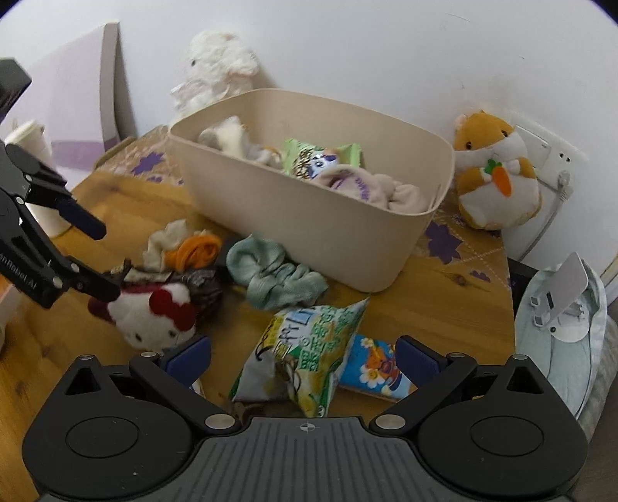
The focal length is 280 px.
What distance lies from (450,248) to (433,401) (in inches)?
12.11

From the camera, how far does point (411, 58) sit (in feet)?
1.004

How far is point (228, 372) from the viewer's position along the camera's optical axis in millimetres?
224

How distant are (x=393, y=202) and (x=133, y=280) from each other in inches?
9.96

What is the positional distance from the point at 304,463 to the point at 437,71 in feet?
1.461

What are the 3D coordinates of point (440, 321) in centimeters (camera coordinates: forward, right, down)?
(26.4, 12.9, 4.3)

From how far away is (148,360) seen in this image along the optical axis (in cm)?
8.4

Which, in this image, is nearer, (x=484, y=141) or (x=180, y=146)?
(x=180, y=146)

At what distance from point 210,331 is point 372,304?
5.92 inches

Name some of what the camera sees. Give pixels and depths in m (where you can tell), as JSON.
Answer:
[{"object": "orange hamster plush", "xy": [494, 174], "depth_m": 0.294}, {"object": "blue packet", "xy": [375, 367], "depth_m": 0.223}, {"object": "red bow", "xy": [181, 313], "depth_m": 0.216}, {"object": "teal sock", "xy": [274, 274]}, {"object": "green snack bag", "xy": [305, 355]}, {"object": "beige bin", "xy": [309, 220], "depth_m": 0.239}]

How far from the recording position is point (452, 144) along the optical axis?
368 millimetres

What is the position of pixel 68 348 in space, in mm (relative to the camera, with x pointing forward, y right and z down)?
(223, -242, 72)

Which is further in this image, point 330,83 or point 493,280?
point 330,83

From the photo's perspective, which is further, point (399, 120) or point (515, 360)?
point (399, 120)

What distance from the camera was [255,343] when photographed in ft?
0.795

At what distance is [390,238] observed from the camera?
0.207 meters

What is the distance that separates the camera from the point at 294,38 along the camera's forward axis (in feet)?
1.150

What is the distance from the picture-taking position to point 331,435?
5.6 cm
